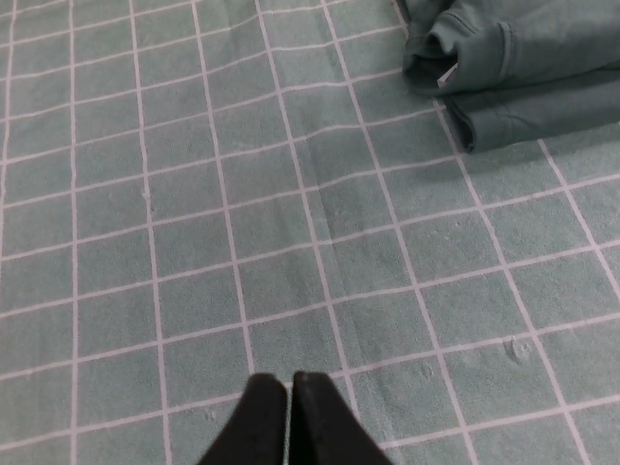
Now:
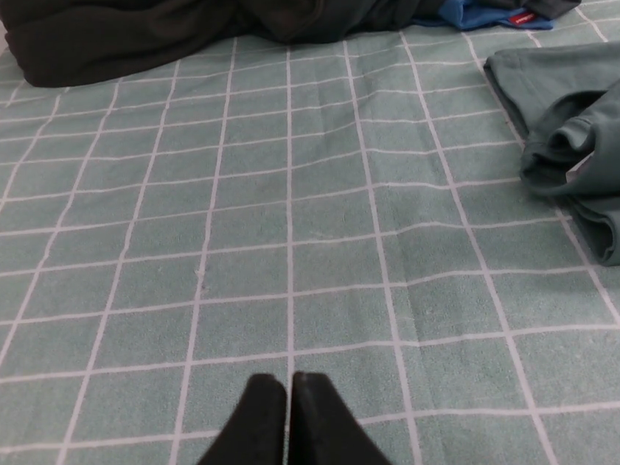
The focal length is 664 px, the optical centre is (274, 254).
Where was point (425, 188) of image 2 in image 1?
[326, 88]
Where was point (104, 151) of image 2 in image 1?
[23, 67]
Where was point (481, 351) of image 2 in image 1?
[377, 243]
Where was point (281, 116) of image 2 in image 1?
[186, 8]
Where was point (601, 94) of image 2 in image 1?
out of view
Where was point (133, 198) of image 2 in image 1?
[66, 121]
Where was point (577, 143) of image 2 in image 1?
[446, 48]
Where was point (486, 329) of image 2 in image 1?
[381, 223]
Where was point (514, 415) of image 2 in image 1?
[402, 291]
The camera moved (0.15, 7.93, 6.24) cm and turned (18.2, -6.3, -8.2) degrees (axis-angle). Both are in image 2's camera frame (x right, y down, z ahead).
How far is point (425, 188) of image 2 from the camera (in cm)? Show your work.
Same point in image 1: (326, 88)
Lens distortion: small
Corrected for the turn = (326, 88) rotated by (-18.2, 6.3, 8.2) degrees = (406, 315)
Disparity in y = 315 - 188 = 127 px
Pixels from centre = 315 - 254 = 61 px
Depth = (focal length * move down - pixels from centre * move ahead) / disparity = (664 * 7.93 - 61 * 6.24) / 127 = (5265.52 - 380.64) / 127 = 4884.88 / 127 = 38.5 cm
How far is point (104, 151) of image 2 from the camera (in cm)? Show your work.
Same point in image 1: (23, 67)
Lens distortion: small
Corrected for the turn = (23, 67) rotated by (-18.2, 6.3, 8.2) degrees = (125, 259)
Disparity in y = 259 - 151 = 108 px
Pixels from centre = 259 - 254 = 5 px
Depth = (focal length * move down - pixels from centre * move ahead) / disparity = (664 * 7.93 - 5 * 6.24) / 108 = (5265.52 - 31.2) / 108 = 5234.32 / 108 = 48.5 cm
